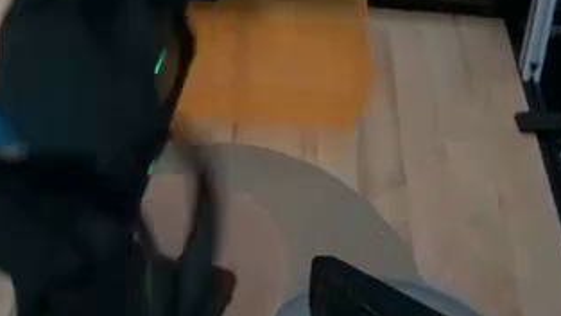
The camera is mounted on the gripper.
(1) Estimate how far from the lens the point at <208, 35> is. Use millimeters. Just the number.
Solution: 724
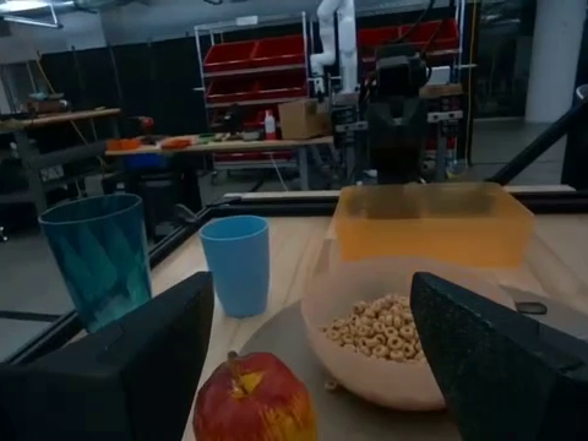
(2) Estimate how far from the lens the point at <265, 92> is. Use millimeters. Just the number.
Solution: 4653
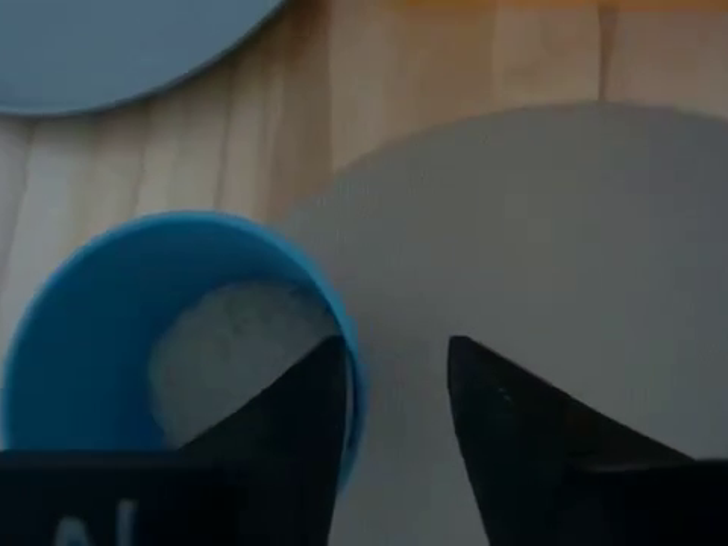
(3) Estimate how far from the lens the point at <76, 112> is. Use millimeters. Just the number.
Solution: 207
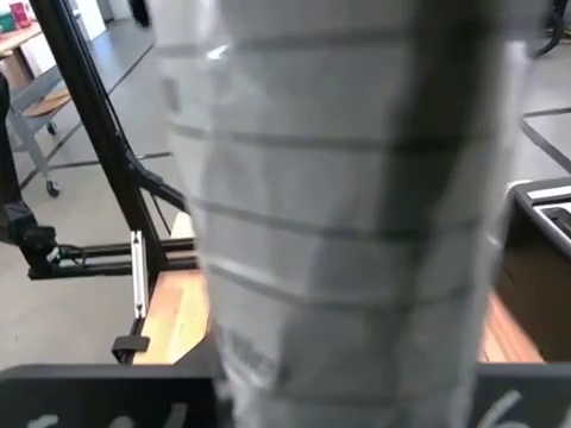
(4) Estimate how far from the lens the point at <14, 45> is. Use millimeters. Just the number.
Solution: 2342
